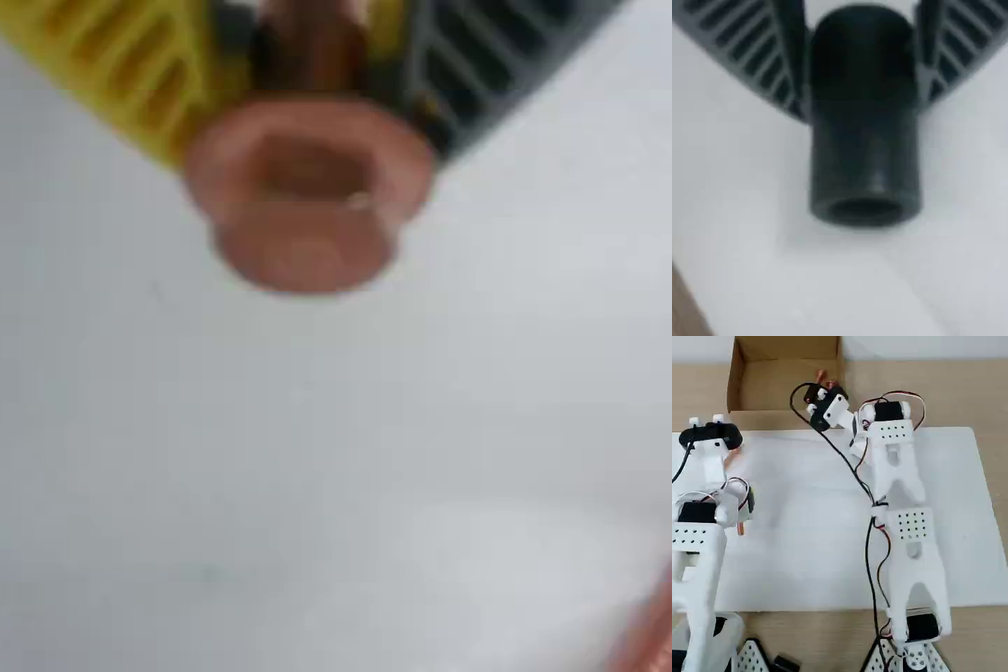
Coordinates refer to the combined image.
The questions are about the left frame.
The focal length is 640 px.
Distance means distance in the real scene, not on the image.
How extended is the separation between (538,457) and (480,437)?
1.7cm

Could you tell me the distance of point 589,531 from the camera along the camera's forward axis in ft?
0.61

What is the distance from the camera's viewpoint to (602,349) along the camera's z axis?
19.1cm

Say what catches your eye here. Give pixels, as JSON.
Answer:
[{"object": "copper bolt", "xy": [306, 197]}]

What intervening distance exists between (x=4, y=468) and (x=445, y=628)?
0.448 ft

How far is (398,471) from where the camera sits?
0.616 feet

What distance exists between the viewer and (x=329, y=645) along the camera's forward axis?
0.604 ft

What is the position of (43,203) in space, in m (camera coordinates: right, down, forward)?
(-0.090, -0.041, 0.194)

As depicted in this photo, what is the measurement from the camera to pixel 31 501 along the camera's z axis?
0.19 meters

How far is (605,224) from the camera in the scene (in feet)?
0.63

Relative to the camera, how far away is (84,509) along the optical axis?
18.6 cm

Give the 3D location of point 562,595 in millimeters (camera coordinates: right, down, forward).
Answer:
(65, 74, 186)

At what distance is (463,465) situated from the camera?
0.617ft

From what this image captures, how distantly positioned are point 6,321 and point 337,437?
0.347 feet

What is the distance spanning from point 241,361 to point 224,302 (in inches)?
0.74
